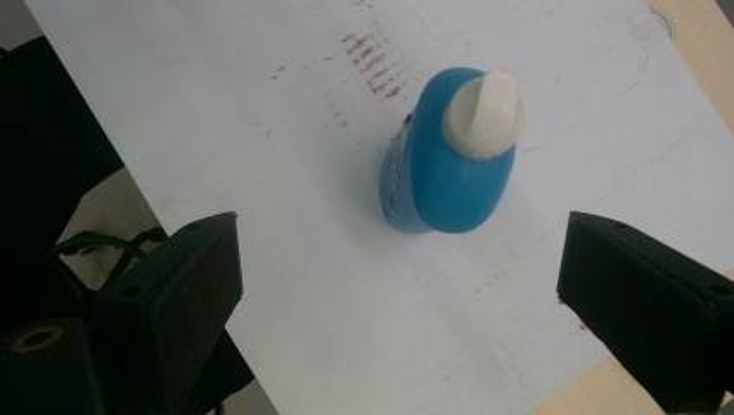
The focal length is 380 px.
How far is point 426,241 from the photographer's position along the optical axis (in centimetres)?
35.0

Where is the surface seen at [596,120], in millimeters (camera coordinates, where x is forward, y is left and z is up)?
(349, -215, 83)

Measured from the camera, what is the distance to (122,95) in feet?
1.141

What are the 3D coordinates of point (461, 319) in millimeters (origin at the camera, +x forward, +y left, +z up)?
(351, -89, -103)

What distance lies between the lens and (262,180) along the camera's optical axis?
1.147 ft

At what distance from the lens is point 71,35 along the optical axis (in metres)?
0.347

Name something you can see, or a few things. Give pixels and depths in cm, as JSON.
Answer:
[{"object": "upright blue bottle", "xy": [450, 165], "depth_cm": 16.9}]

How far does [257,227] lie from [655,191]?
374mm

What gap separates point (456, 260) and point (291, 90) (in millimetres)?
220

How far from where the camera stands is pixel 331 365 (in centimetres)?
35.1

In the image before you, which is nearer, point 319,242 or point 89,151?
point 319,242

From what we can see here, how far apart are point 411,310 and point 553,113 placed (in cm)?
22.7

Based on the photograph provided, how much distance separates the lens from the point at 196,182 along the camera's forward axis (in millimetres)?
348

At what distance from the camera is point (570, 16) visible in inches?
13.72

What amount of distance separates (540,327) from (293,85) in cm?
32.4

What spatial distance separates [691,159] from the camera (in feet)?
1.145

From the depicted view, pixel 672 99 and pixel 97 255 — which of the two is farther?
pixel 97 255

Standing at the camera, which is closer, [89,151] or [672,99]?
[672,99]
